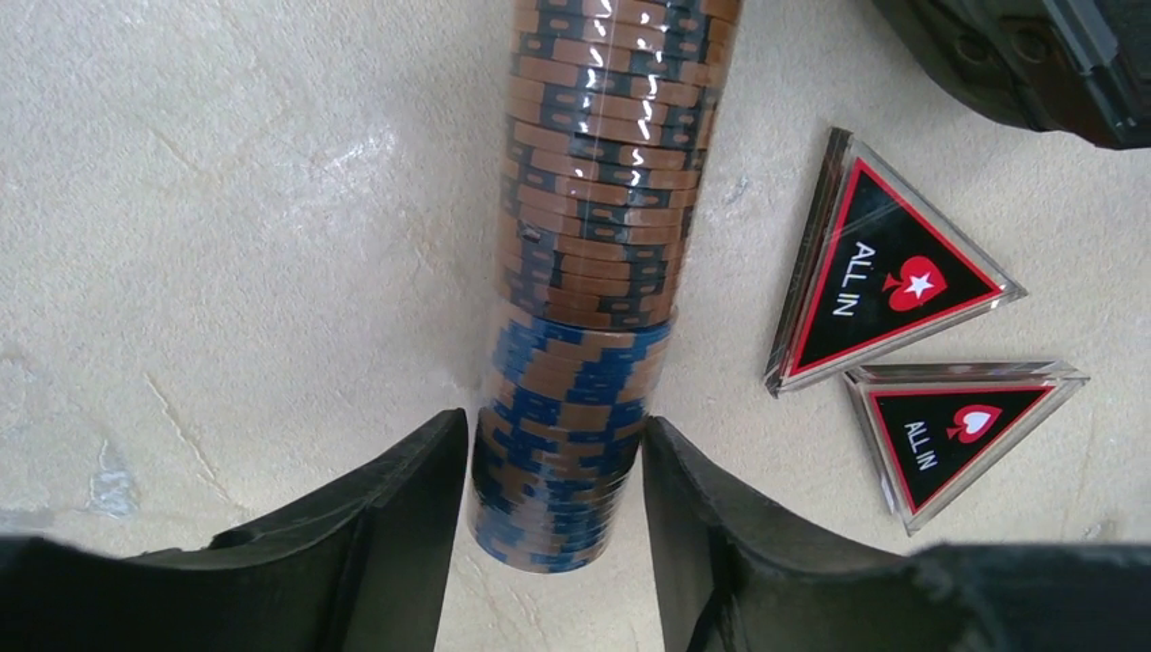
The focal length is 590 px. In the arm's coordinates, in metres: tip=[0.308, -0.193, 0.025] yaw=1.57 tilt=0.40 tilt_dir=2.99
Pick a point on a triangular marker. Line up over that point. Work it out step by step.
Triangular marker: at (893, 277)
Where the gripper would land: (554, 425)
Offset right in the picture ~ 0.087 m
Offset up in the picture ~ 0.035 m
Picture right, in the arm's axes = (cos(yaw), sin(yaw)) = (cos(1.57), sin(1.57)) = (0.001, 1.000)
Picture up, in the arm's axes = (-sin(yaw), cos(yaw)) = (-1.000, 0.001)
Move = offset right * picture right + offset up * picture up = 0.087 * (0.001, 1.000) + 0.035 * (-1.000, 0.001) = (-0.035, 0.087) m
Target = tip + move = (0.308, -0.193) + (-0.035, 0.087) = (0.273, -0.106) m
Distance to move = sqrt((-0.035)**2 + 0.087**2) = 0.094 m
Lined up to begin with (within 0.02 m)? 0.094 >= 0.02, so no
